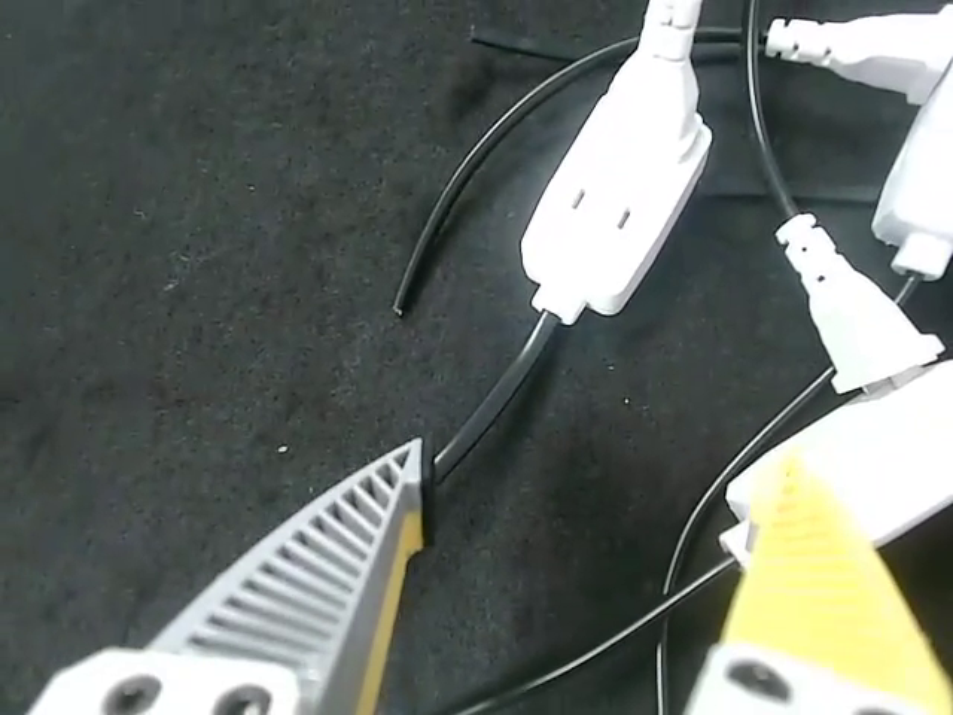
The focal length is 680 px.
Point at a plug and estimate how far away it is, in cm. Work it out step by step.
Position in the image: (614, 200)
Opposite edges: (550, 312), (690, 63)
Apparent span = sqrt((690 - 550)^2 + (312 - 63)^2) = 286 px
Physical span ≈ 6.3 cm
Distance from the camera = focal length * physical span / apparent span = 680 * 6.3 / 286 = 15.0 cm
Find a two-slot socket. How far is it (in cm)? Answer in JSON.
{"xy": [577, 201], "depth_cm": 16.3}
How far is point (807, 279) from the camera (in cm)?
14.8
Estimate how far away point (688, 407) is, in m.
0.166
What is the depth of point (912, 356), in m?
0.138
